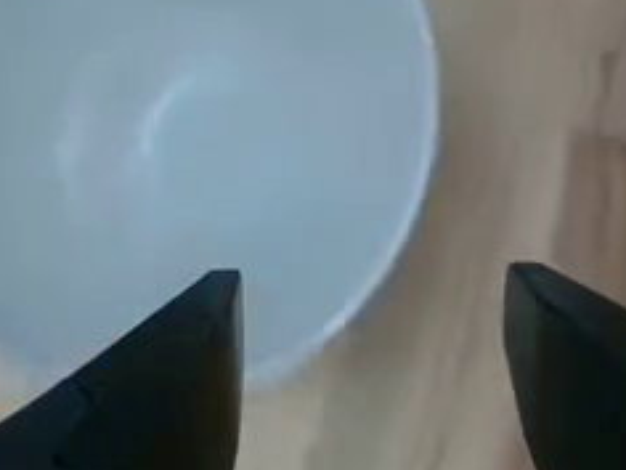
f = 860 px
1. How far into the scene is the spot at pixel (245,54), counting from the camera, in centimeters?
Somewhere near 27.4 centimeters.
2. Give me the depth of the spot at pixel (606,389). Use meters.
I'd say 0.080 meters.
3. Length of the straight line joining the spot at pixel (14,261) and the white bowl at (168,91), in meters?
approx 0.074 meters
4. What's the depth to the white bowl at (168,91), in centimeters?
27.9 centimeters.
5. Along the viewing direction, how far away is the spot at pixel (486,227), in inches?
Its depth is about 10.5 inches.
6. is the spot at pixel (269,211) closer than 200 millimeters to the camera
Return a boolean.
False
